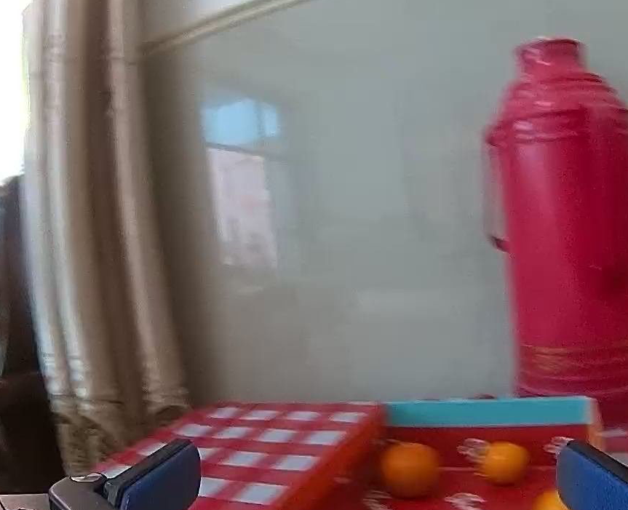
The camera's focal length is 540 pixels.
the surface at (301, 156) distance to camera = 682 millimetres
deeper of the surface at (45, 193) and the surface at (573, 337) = The surface at (45, 193)
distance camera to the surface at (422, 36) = 609 millimetres
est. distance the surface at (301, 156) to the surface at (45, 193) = 351 millimetres
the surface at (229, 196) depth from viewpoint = 729 millimetres
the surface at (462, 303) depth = 604 millimetres
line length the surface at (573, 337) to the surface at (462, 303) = 195 millimetres
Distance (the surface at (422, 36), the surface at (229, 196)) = 324 millimetres
